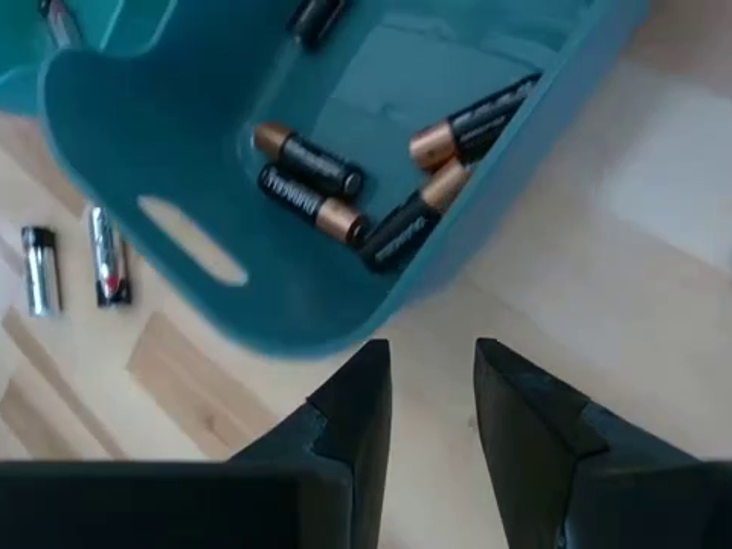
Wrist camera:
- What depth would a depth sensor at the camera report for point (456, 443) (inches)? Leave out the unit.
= 6.9
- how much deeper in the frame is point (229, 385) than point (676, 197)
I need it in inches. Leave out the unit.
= 2.9
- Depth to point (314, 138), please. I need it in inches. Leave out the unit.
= 7.9
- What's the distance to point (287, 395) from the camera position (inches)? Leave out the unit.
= 8.2
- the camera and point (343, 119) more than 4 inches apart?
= Yes
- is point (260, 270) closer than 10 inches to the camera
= Yes
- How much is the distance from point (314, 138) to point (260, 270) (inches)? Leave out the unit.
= 2.7
